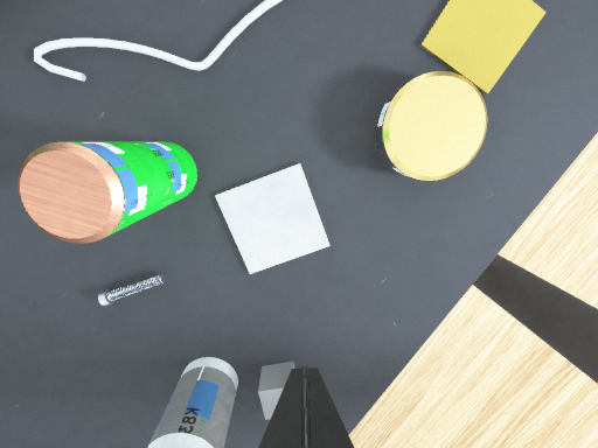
Operator: Now determine: the bolt located at (x=129, y=289) or the can located at (x=102, y=186), which is farther from the camera? Reply in plain English.
Robot: I'd go with the bolt.
Operator: Straight-line distance, the point at (x=468, y=184) to the bottle located at (x=199, y=407)? Reply in plain English.
Robot: They're about 12.7 inches apart.
Operator: Of the point at (x=338, y=82) and the cube located at (x=272, y=385), which lies nearer to the camera? Reply in plain English.
Robot: Looks like the point at (x=338, y=82).
Operator: Tell me which of the point at (x=563, y=257) and the point at (x=468, y=184) is more distant from the lens. Reply in plain English.
Robot: The point at (x=563, y=257) is the more distant one.
Operator: In this picture, how far from the camera is the point at (x=336, y=316)? Reply in plain English.
Robot: I'd say 12.8 inches.
